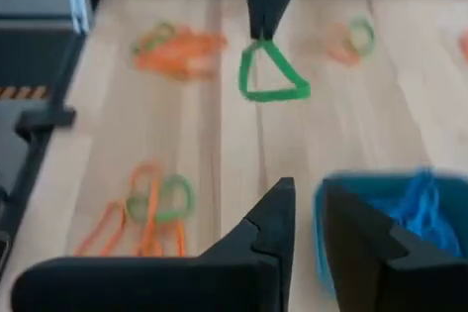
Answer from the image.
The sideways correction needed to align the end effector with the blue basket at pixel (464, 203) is 15.9 cm right.
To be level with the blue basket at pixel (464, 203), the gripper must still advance 15.6 cm.
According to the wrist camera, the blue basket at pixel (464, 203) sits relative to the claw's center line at 10.5 cm down.
